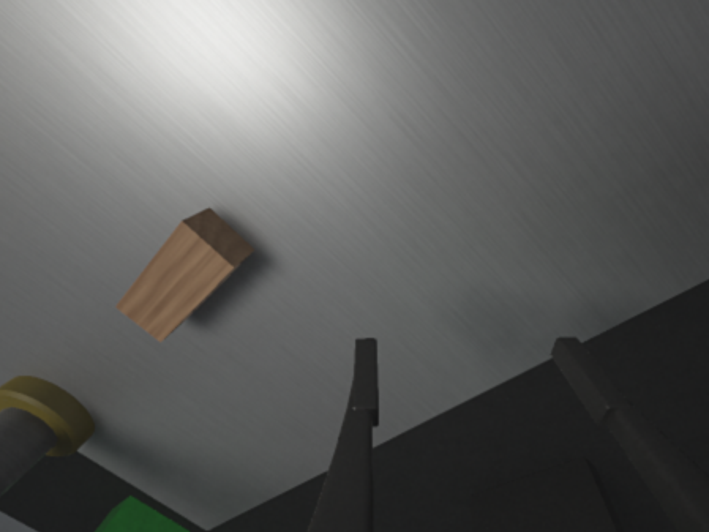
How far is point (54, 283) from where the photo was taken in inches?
9.81

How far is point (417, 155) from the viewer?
6.00 inches

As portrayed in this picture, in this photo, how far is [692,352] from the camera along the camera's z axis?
999 millimetres

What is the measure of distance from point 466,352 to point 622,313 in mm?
87

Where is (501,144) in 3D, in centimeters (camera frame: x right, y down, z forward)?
(6.8, -5.6, 14.2)

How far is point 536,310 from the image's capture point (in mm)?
176

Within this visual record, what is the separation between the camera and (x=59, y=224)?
0.222 m

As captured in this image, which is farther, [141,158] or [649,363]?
[649,363]

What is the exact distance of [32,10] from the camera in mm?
161

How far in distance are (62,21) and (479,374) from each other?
0.295 m

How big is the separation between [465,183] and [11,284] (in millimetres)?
337

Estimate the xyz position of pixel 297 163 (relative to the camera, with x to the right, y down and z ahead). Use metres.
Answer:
(-0.029, -0.054, 0.167)

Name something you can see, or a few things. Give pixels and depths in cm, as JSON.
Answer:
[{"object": "block", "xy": [183, 273], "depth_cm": 18.7}]

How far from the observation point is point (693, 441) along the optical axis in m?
1.156

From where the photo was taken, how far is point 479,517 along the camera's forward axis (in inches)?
57.95

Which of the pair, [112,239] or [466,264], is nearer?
[466,264]

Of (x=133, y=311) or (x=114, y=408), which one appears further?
(x=114, y=408)

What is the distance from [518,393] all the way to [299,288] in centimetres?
132.1
